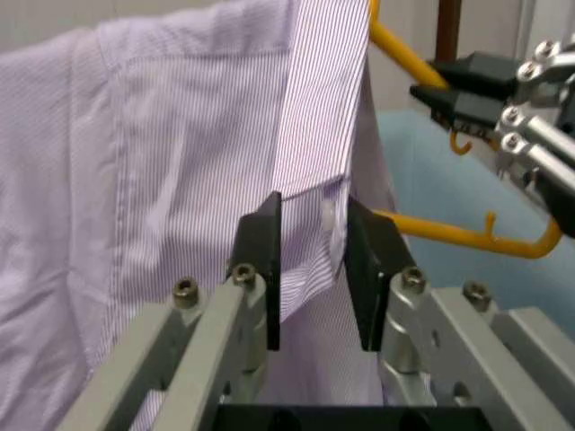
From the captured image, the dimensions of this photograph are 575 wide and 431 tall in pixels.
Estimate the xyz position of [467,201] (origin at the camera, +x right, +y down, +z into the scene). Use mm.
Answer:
(375, -25, 597)

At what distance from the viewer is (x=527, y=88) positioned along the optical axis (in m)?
0.189

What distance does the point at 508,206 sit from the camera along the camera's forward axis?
1.768 feet

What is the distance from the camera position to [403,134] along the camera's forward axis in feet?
2.261

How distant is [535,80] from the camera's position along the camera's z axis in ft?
0.609

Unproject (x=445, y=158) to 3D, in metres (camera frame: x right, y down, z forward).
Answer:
(0.354, -0.099, 0.643)

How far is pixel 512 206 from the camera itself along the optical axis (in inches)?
21.08

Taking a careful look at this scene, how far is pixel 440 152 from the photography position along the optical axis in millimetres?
652

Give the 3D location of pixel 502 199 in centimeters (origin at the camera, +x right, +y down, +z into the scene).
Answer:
(41.3, -2.6, 55.0)

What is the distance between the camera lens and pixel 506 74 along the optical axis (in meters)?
0.192

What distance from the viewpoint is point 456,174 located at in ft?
2.030

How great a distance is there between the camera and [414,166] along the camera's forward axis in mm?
690
